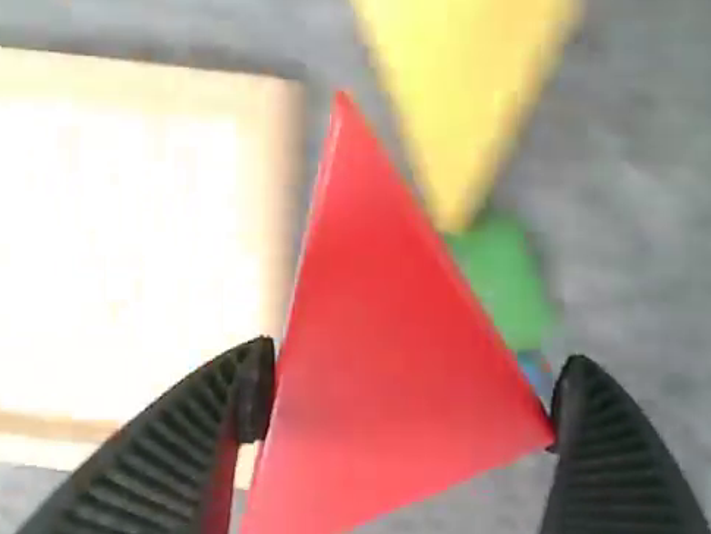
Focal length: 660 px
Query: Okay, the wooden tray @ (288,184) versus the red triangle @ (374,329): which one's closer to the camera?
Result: the red triangle
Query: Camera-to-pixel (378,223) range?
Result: 10.0 centimeters
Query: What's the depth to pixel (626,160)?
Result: 18.6 centimeters
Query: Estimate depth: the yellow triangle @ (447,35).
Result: 16.8 centimeters
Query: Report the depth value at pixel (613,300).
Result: 19.8 centimeters
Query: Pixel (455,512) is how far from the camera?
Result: 21.8 centimeters
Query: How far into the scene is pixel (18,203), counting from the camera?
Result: 18.5 centimeters
